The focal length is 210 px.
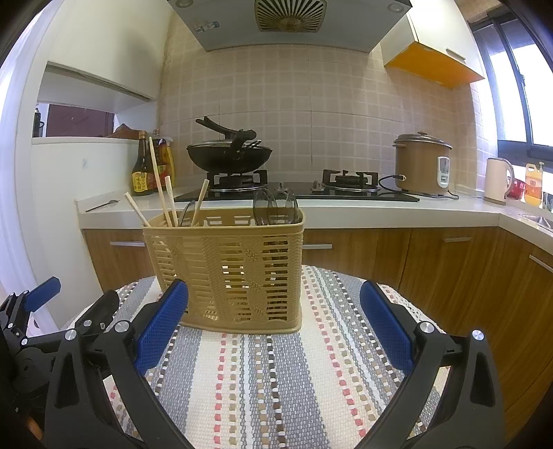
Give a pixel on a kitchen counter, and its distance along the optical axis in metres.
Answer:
(345,210), 0.450 metres

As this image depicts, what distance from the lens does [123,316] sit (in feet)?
0.828

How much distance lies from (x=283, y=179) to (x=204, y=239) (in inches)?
33.72

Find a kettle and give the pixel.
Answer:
(498, 184)

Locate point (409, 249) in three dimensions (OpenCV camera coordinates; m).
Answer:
(0.364, 0.066, 0.494)

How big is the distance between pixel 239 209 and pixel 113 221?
1.498 feet

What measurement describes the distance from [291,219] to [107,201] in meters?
0.741

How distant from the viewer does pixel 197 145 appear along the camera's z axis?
23.94 inches

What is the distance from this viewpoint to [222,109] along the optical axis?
92.6 centimetres

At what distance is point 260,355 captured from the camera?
0.212 meters

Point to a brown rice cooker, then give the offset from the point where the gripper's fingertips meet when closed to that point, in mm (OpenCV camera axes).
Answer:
(421, 165), offset (571, -267, 538)

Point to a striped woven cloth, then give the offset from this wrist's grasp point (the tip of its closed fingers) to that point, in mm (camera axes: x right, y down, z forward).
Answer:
(270,373), offset (-7, 122, 59)

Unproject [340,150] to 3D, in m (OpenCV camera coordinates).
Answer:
(0.323, -0.370, 0.974)

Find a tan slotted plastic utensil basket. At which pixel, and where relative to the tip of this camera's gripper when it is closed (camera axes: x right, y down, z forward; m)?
(232, 265), offset (-0.046, 0.006, 0.087)

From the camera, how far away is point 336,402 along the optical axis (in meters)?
0.145

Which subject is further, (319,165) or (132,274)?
(319,165)

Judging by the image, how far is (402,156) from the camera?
742mm

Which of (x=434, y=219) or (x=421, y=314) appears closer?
(x=421, y=314)

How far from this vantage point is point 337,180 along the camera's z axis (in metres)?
0.726

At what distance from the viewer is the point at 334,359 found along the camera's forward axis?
0.198 meters

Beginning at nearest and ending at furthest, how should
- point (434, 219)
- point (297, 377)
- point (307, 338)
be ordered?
point (297, 377) → point (307, 338) → point (434, 219)

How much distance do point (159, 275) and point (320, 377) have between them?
0.222 m
